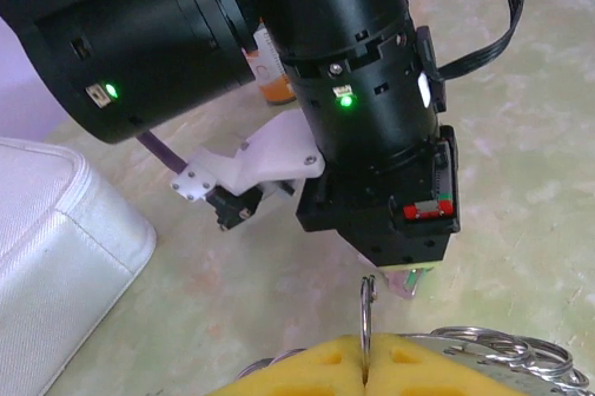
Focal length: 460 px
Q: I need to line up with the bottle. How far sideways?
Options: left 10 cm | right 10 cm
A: left 10 cm
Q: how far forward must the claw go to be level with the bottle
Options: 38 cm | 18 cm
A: 38 cm
